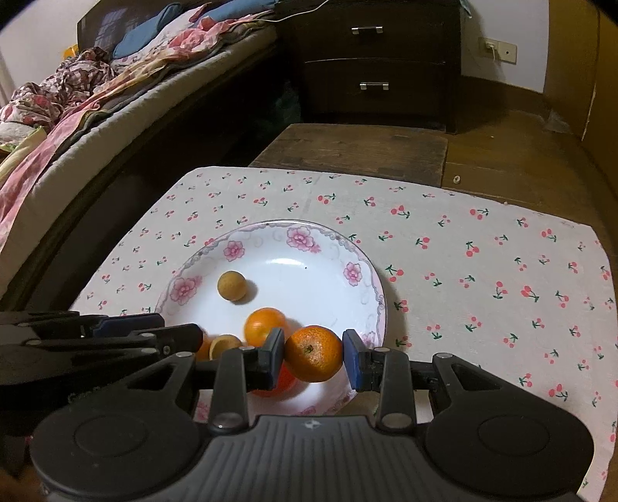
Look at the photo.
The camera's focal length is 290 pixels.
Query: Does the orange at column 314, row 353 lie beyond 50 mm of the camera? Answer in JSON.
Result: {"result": true}
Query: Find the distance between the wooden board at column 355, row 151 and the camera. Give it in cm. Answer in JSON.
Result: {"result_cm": 38}
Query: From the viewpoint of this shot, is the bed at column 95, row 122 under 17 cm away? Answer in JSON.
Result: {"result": false}
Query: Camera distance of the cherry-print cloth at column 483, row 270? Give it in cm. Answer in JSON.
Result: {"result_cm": 22}
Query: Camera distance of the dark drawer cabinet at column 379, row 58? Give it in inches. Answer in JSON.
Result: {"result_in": 27}
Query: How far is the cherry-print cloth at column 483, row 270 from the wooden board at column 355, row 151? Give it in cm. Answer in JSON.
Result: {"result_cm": 25}
